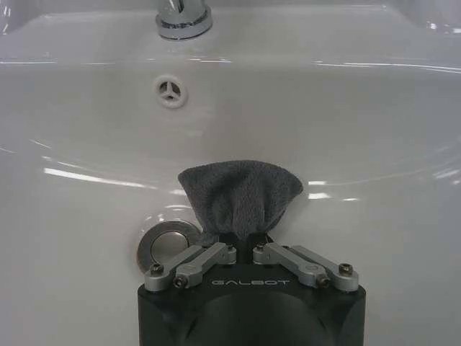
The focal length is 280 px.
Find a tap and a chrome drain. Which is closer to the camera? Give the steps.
Tap: pixel (184, 17), depth: about 22.6 cm
Chrome drain: pixel (164, 240), depth: about 26.2 cm
Depths: 22.6 < 26.2
Answer: tap
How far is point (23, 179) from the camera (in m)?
0.30
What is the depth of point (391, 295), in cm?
21.3
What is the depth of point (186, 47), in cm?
22.3
